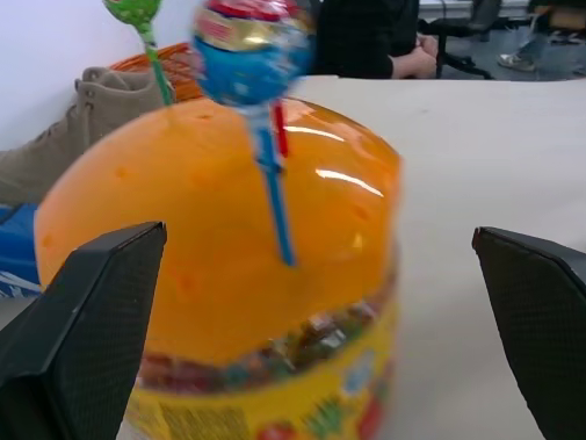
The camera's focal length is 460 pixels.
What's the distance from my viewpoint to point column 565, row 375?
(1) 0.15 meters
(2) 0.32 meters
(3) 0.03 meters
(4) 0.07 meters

(4)

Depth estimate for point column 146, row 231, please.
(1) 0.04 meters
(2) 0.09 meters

(2)

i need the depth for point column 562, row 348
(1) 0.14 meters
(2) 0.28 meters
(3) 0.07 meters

(3)

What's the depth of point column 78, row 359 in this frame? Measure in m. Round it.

0.06 meters.

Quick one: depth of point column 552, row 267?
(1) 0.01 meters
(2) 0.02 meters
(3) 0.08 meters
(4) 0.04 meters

(3)

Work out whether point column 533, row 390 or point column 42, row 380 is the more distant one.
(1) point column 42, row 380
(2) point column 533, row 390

(2)

